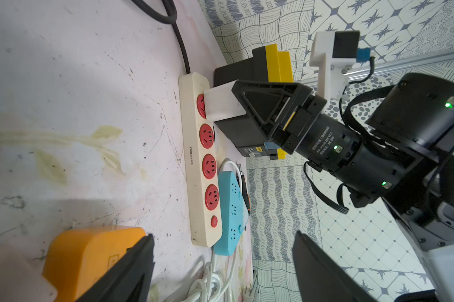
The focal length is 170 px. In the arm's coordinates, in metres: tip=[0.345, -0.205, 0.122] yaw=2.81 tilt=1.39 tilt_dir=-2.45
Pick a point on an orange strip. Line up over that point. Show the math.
Orange strip: pixel (88, 253)
Spot straight below the gripper: (120, 247)
Error right in the picture ≈ -0.021 m
Error up in the picture ≈ -0.003 m
Picture right, in the arm's axes = (cos(yaw), sin(yaw)) = (cos(2.81), sin(2.81)) = (-0.946, 0.326)
Picture up, in the arm's axes = (-sin(yaw), cos(yaw)) = (-0.326, -0.946)
Move = error right × picture right + error up × picture up = -0.021 × (-0.946, 0.326) + (-0.003) × (-0.326, -0.946) = (0.021, -0.004) m
New position = tip + move = (0.345, -0.205) + (0.021, -0.004) = (0.366, -0.209) m
Length of the move = √(0.021² + (-0.004)²) = 0.021 m
Lined up before the move (within 0.02 m)? 0.021 ≥ 0.02, so no
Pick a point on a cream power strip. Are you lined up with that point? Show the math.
Cream power strip: pixel (197, 163)
Spot straight below the gripper: (120, 247)
Error right in the picture ≈ 0.103 m
Error up in the picture ≈ 0.106 m
Picture right, in the arm's axes = (cos(yaw), sin(yaw)) = (cos(2.81), sin(2.81)) = (-0.946, 0.326)
Picture up, in the arm's axes = (-sin(yaw), cos(yaw)) = (-0.326, -0.946)
Move = error right × picture right + error up × picture up = 0.103 × (-0.946, 0.326) + 0.106 × (-0.326, -0.946) = (-0.132, -0.067) m
New position = tip + move = (0.345, -0.205) + (-0.132, -0.067) = (0.213, -0.272) m
Length of the move = √((-0.132)² + (-0.067)²) = 0.148 m
Lined up (within 0.02 m)? 0.148 ≥ 0.02, so no
